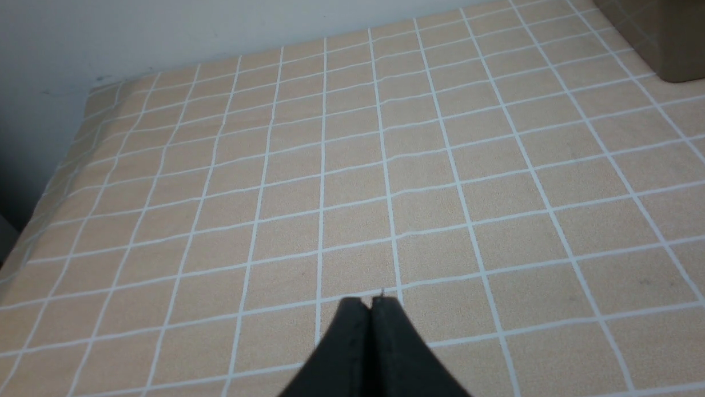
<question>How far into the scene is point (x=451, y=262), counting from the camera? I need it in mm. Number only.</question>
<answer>292</answer>
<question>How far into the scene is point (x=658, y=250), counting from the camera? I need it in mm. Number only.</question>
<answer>268</answer>
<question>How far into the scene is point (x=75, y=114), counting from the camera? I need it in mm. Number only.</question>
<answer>618</answer>
